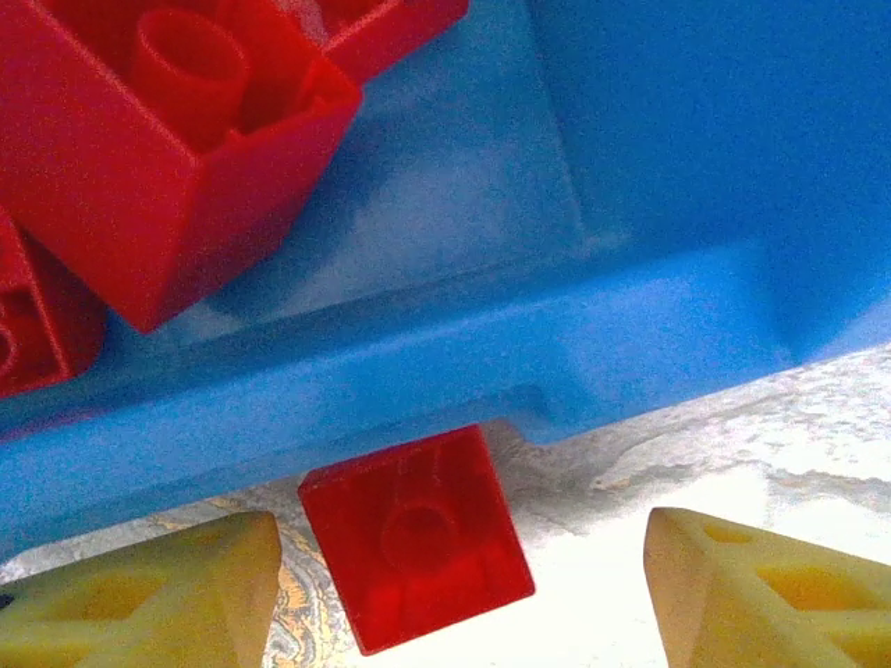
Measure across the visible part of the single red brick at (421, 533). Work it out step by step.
True size ≈ 3.1 cm
Edges: (329, 568), (505, 502)
Apparent size = sqrt((505 - 329)^2 + (568 - 502)^2) = 188 px
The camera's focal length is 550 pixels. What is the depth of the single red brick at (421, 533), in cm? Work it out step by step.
Depth = focal length * true size / apparent size = 550 * 3.1 / 188 = 9.1 cm
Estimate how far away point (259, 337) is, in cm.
10.6
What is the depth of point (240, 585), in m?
0.08
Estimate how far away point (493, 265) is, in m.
0.11
